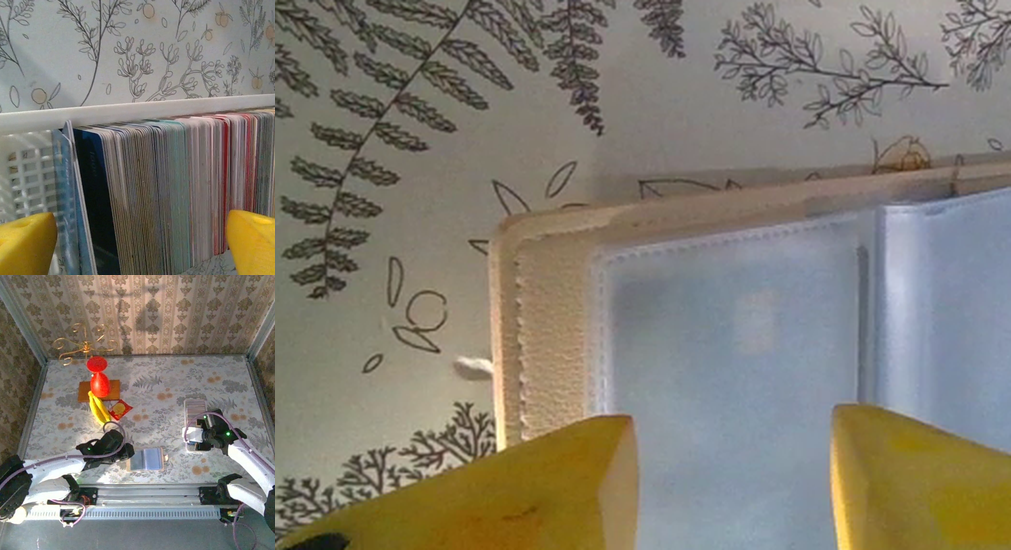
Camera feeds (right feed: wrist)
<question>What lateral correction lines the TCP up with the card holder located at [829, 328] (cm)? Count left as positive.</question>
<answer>-1.8</answer>
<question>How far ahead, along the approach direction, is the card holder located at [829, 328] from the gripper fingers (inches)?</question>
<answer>1.7</answer>
